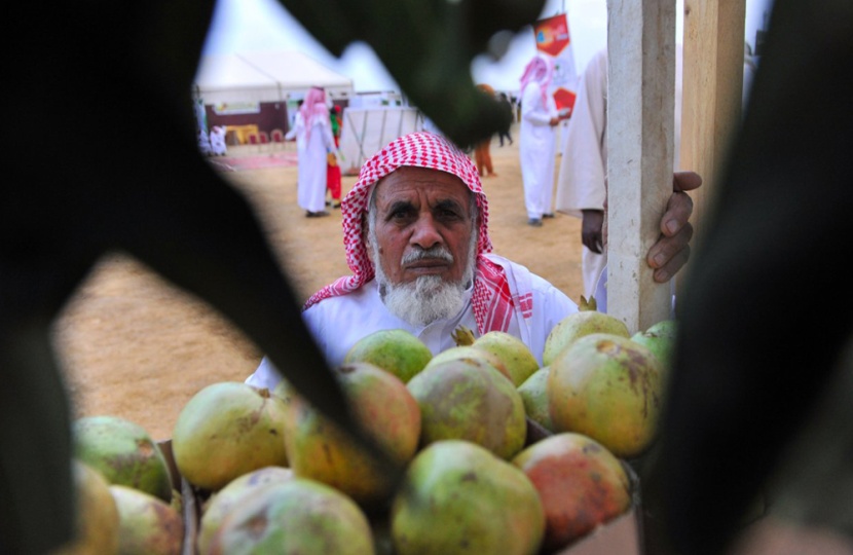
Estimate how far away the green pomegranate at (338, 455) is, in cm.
91.4
